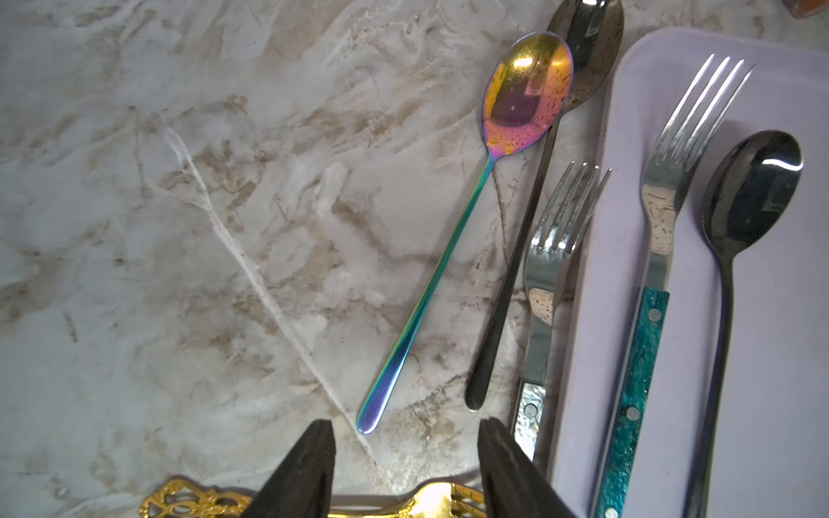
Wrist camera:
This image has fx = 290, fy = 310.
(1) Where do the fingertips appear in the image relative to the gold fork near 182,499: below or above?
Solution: In the image, the fingertips are above the gold fork near 182,499.
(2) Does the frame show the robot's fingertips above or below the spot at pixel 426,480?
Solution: The robot's fingertips appear above the spot at pixel 426,480 in the frame.
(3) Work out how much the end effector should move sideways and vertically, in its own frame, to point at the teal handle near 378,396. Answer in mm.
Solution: Move 16 mm to the left and 36 mm down.
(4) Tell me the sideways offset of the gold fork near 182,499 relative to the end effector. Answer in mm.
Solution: 118 mm to the left or so.
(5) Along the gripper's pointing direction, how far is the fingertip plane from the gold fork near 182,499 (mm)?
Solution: Close to 22 mm.
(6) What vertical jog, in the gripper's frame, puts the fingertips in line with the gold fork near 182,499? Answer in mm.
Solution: The up/down offset of the gold fork near 182,499 from the tool axis, in the end effector's frame, is 80 mm down.
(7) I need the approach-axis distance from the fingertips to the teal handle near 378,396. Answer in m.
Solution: I'd say 0.046 m.
